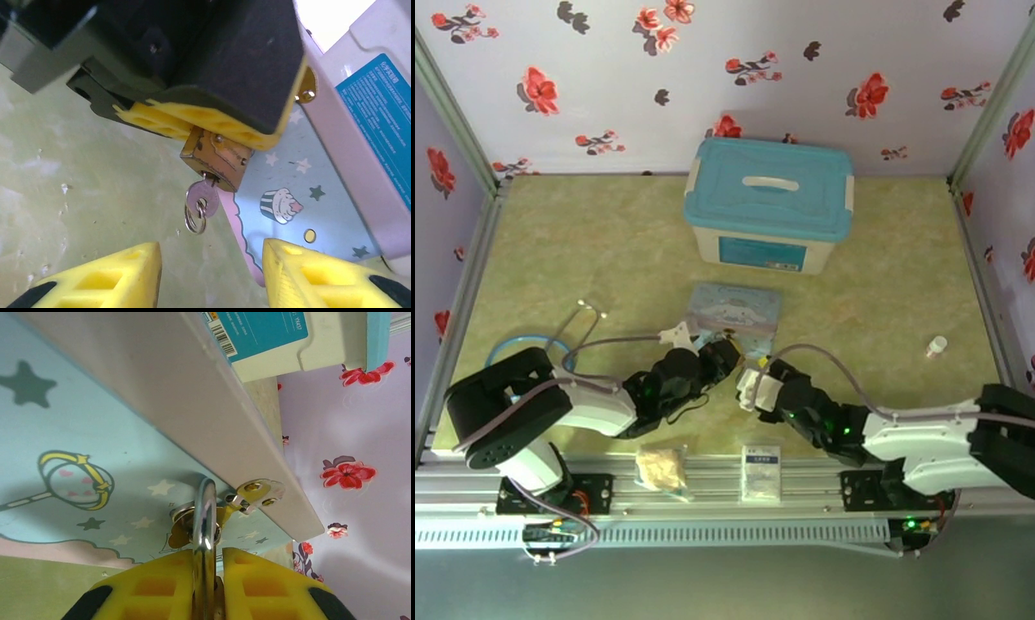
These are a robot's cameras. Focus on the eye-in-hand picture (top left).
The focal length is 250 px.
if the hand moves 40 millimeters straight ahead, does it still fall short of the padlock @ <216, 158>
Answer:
no
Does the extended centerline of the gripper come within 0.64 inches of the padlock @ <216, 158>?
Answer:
no
